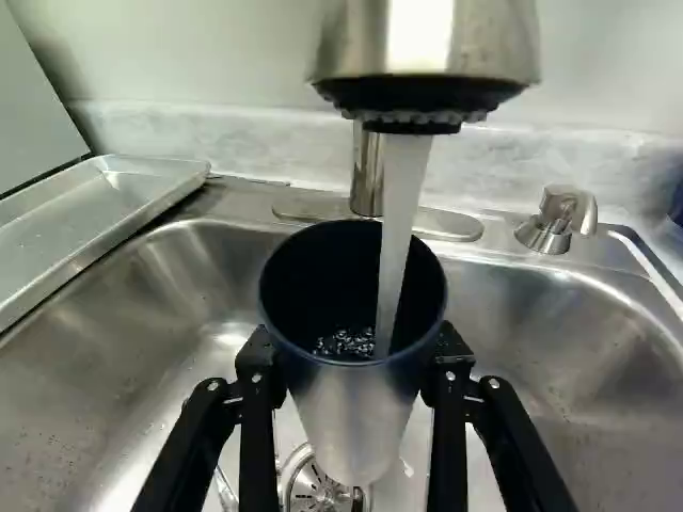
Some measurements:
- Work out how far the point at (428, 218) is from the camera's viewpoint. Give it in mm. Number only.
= 319
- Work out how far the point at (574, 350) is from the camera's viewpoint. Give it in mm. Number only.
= 271
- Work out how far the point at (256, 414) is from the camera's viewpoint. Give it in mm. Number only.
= 106
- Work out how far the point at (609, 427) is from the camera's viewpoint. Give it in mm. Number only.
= 266
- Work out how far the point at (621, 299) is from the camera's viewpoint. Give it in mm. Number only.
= 236
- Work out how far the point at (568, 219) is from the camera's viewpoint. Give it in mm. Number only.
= 239
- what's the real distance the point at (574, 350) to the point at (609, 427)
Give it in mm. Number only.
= 93
